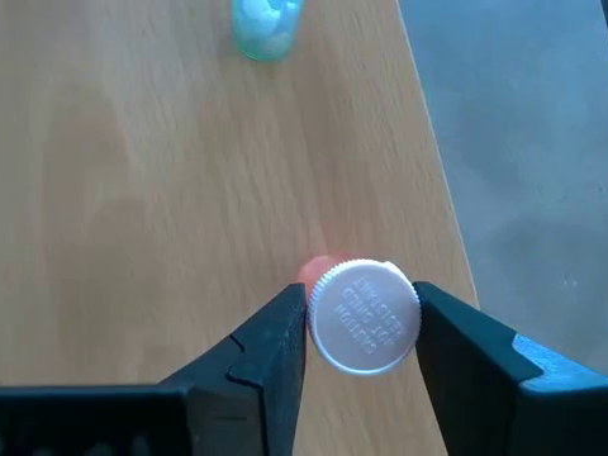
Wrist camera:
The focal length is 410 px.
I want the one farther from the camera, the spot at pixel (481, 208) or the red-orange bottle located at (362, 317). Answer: The spot at pixel (481, 208) is farther.
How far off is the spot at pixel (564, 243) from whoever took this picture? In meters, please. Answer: 1.312 m from the camera.
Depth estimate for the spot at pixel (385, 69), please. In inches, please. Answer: About 6.7 in from the camera.
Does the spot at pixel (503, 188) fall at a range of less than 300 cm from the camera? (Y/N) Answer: Y.
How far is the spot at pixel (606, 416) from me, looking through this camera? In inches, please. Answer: The camera is 1.6 in from the spot at pixel (606, 416).
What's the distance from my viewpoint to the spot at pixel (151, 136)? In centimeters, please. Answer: Somewhere near 15.3 cm.
